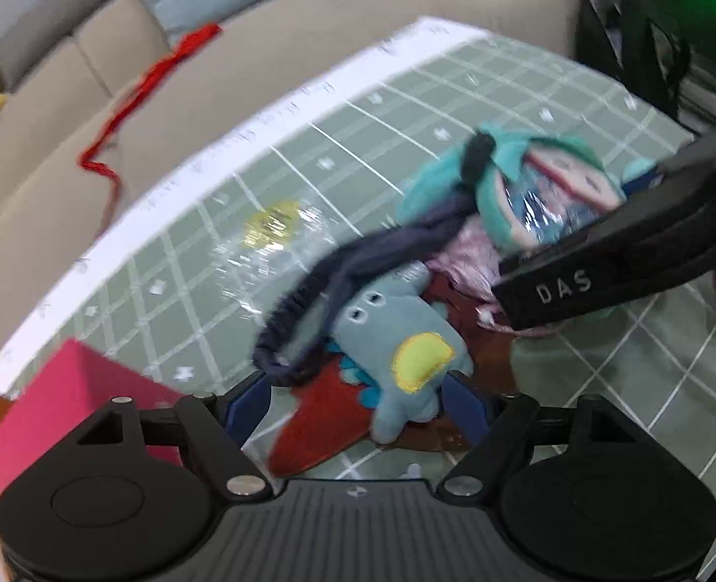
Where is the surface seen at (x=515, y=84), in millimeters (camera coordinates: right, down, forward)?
(159, -209, 311)

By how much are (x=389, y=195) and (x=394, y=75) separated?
0.192 m

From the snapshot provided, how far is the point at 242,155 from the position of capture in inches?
14.07

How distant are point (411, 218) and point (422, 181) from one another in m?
0.027

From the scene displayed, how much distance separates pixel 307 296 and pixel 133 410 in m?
0.156

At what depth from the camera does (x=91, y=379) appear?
0.399 feet

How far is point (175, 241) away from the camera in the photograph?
0.319 m

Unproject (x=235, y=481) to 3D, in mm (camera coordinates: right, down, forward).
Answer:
(-23, 36, 62)

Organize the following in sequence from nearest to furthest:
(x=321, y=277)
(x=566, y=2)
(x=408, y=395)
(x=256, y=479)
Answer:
(x=256, y=479), (x=408, y=395), (x=321, y=277), (x=566, y=2)

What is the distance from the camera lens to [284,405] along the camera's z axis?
0.213 metres

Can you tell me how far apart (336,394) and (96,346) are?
0.254 meters

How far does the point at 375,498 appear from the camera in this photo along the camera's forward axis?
2.28 inches

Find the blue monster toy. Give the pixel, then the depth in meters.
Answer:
(398, 349), 0.173 meters

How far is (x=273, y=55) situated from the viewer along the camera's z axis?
0.481 meters

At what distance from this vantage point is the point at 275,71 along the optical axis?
454 millimetres

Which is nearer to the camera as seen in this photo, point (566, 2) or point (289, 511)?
point (289, 511)

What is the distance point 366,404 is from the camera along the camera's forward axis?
17.9 cm

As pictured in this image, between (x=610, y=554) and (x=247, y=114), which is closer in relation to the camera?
(x=610, y=554)
